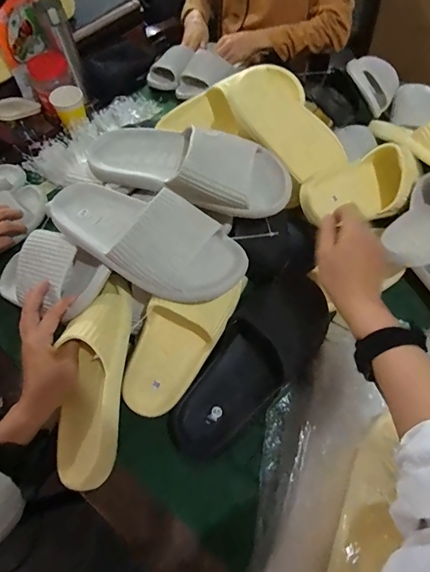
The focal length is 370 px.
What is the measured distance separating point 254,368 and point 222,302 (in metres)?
0.097

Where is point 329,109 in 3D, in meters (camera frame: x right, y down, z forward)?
(0.192, -0.298, 0.633)

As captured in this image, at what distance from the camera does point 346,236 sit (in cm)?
40.6

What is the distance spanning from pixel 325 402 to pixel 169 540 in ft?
0.800

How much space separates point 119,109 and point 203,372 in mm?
678

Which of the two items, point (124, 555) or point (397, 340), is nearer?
point (397, 340)

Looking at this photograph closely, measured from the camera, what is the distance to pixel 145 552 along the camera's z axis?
0.419 metres

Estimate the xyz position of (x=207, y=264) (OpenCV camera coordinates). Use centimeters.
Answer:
(-0.9, -2.4, 43.3)

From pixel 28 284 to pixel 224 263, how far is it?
25.8 cm

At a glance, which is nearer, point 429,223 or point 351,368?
point 351,368

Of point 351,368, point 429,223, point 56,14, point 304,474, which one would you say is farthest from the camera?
point 56,14

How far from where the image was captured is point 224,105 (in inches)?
22.21

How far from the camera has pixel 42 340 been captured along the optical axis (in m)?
0.433

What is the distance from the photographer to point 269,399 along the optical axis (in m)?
0.475

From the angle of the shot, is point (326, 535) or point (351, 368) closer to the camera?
point (326, 535)

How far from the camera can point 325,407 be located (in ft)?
1.523

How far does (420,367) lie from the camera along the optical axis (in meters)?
0.338

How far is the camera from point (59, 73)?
2.820ft

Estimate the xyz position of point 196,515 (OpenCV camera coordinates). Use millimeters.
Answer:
(-22, 269, 435)

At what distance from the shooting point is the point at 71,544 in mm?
420

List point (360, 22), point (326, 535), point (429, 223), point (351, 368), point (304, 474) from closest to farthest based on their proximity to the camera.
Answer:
point (326, 535), point (304, 474), point (351, 368), point (429, 223), point (360, 22)

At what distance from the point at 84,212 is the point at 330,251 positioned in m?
0.311

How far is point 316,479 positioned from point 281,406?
94mm
